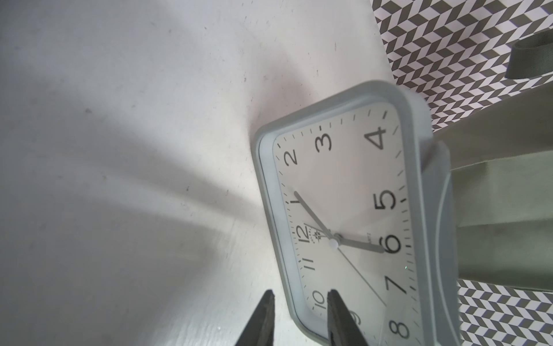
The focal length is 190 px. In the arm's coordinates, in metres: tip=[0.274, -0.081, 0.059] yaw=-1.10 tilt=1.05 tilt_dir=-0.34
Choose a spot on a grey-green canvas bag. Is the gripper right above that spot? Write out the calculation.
Grey-green canvas bag: pixel (502, 194)
Spot straight below the gripper: (234, 273)
Error right in the image ≈ 0.314 m
Error up in the image ≈ 0.059 m
Image right, in the arm's axes = (cos(yaw), sin(yaw)) = (cos(-1.10), sin(-1.10)) = (0.454, -0.891)
Image up, in the arm's axes = (-sin(yaw), cos(yaw)) = (0.891, 0.454)
Move = error right · image right + error up · image up = 0.314 · (0.454, -0.891) + 0.059 · (0.891, 0.454) = (0.195, -0.253) m
Goal = tip + move = (0.274, -0.081) + (0.195, -0.253) = (0.469, -0.334) m
Distance to move = √(0.195² + (-0.253)²) = 0.319 m
Lined up (within 0.02 m)? 0.319 ≥ 0.02, so no
